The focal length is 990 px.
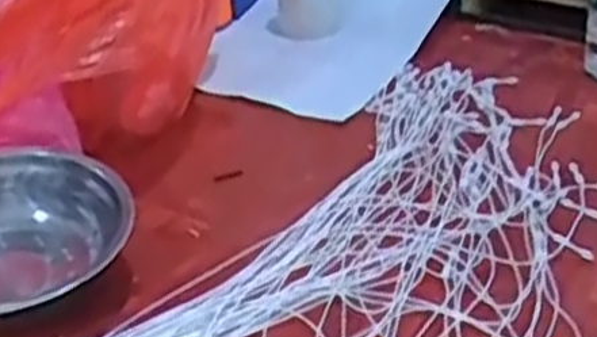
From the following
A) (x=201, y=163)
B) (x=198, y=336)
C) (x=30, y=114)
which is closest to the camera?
(x=198, y=336)

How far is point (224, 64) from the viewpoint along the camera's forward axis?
1071 millimetres

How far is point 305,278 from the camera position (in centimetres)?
64.2

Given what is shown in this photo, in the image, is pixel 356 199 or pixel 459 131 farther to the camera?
pixel 459 131

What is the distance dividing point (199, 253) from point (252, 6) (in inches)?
16.58

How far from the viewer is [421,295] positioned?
2.029 ft

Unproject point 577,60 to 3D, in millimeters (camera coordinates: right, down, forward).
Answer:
(262, -102, 936)

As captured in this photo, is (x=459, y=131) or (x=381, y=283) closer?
(x=381, y=283)

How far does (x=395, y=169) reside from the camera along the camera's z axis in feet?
2.46

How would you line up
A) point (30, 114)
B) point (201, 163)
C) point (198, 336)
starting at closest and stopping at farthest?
point (198, 336) < point (30, 114) < point (201, 163)

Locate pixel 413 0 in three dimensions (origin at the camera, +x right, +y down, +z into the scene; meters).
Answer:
(0.115, -0.168, 0.990)

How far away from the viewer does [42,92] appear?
716 millimetres

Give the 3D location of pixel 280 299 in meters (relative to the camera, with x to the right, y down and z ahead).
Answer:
(-0.011, 0.081, 0.615)

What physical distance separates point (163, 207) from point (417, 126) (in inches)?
8.98

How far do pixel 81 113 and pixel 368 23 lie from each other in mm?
351

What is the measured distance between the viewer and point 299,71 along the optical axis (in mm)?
1007

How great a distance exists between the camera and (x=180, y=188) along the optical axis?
2.456ft

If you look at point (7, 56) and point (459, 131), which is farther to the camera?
point (459, 131)

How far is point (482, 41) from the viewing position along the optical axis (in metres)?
0.96

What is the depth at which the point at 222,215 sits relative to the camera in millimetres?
711

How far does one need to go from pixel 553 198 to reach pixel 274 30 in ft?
1.36

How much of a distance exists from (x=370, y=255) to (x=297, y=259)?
0.159 feet

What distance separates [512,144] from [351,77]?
226 mm
